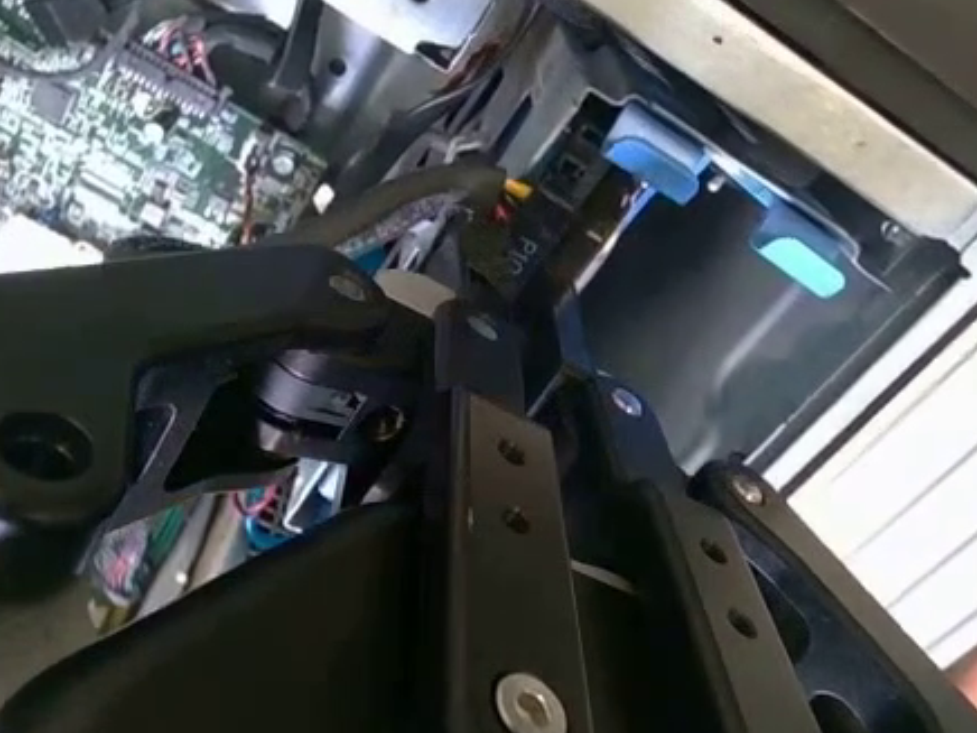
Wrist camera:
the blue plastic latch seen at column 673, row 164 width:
1 cm.
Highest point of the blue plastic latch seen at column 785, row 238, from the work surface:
16 cm.
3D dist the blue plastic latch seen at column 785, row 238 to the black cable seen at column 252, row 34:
18 cm.
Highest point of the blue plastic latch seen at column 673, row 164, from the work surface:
16 cm.
